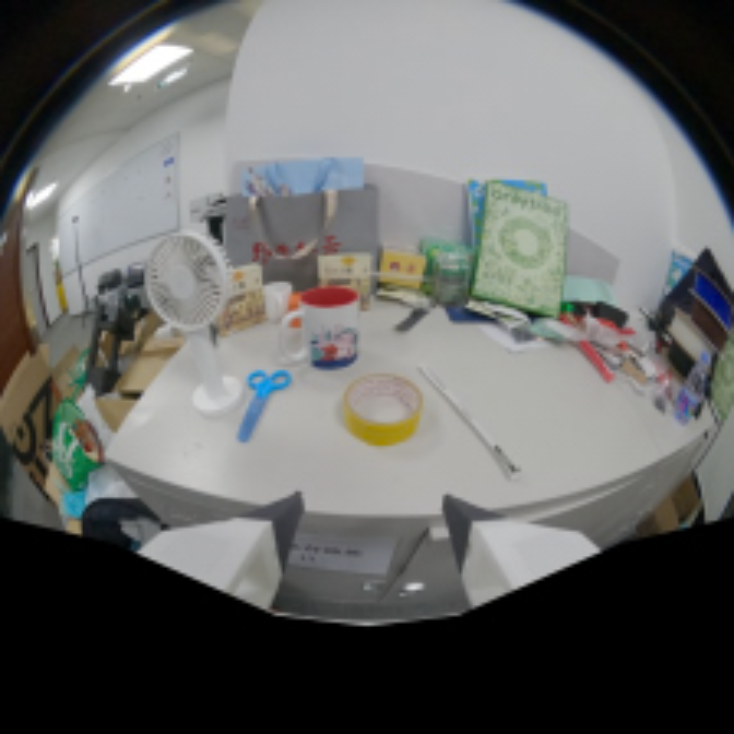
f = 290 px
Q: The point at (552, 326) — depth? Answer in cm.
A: ~48.8 centimeters
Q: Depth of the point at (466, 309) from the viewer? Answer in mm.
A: ~574 millimeters
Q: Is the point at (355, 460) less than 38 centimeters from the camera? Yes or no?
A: yes
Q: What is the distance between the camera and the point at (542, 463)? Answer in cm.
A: ~26.2 centimeters
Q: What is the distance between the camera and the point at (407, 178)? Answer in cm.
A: ~55.6 centimeters
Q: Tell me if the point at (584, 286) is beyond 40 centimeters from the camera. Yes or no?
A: yes
